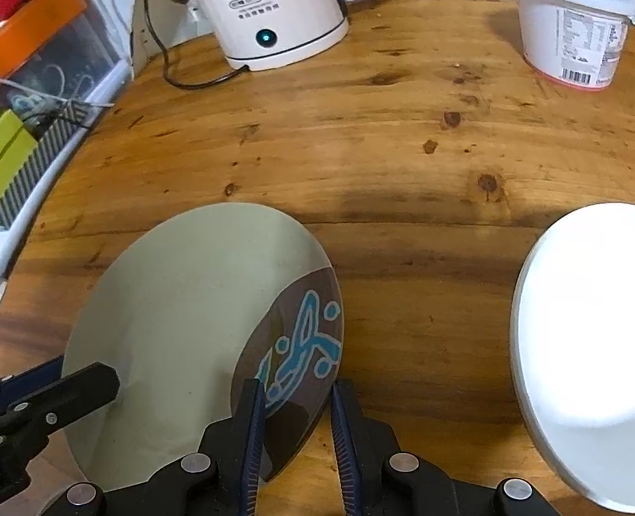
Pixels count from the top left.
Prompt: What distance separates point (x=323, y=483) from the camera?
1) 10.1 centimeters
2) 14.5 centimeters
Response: 2

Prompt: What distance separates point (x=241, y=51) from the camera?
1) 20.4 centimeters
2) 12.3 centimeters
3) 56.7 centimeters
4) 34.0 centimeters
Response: 4

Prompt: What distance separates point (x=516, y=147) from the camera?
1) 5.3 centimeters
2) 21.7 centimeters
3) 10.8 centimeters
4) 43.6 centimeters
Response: 2

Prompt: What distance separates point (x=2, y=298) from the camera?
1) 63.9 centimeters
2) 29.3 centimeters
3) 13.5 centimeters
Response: 2

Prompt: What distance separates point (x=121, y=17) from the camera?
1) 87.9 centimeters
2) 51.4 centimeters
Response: 2

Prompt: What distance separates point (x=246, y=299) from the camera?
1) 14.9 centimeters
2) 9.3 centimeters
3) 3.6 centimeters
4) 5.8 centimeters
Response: 1

